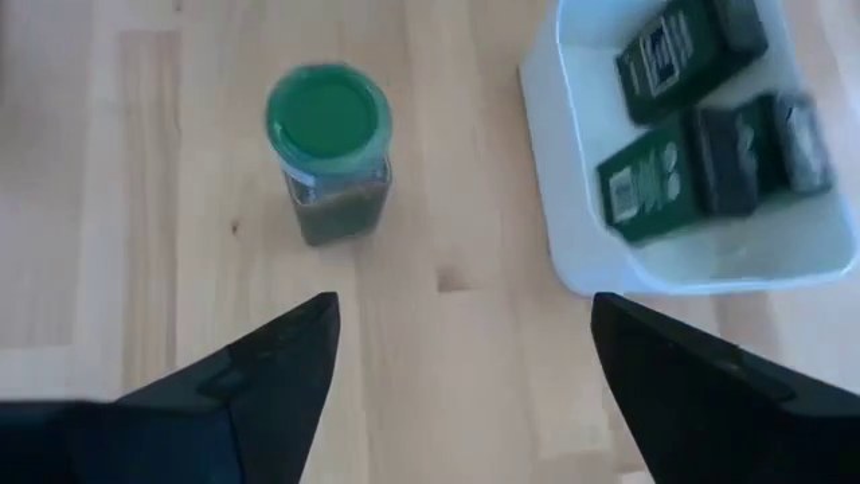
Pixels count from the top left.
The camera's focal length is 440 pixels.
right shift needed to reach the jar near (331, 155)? nope
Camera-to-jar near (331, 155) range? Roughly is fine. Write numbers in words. six inches
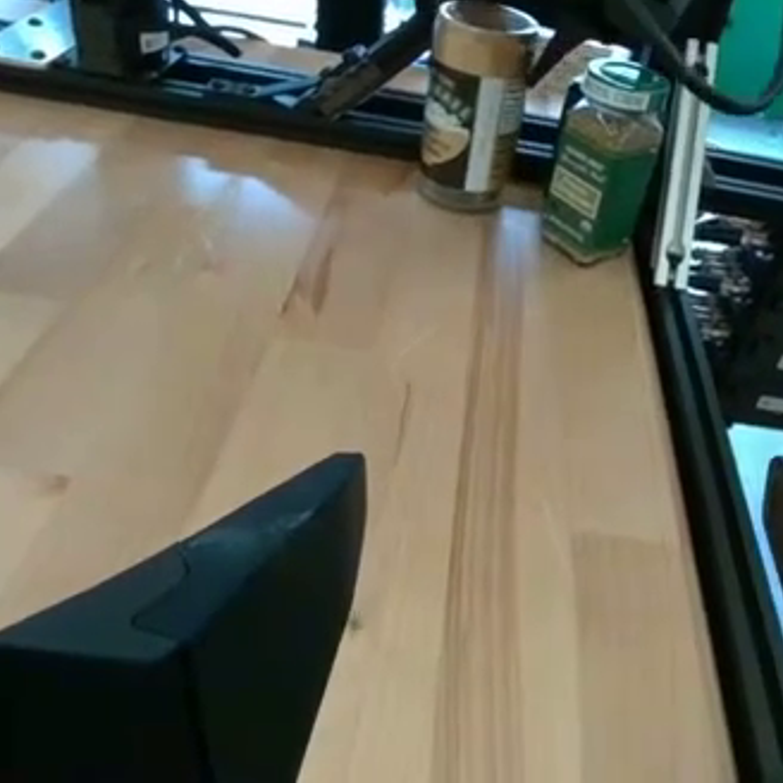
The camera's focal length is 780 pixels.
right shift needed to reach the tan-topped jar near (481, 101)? nope
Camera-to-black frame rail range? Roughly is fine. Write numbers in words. fifteen inches
